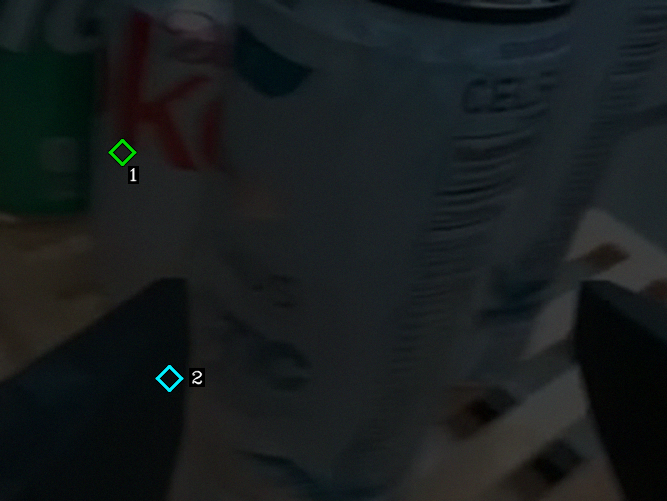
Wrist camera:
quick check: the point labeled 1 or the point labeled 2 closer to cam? The point labeled 2.
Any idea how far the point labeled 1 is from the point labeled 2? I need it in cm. ~12.6 cm.
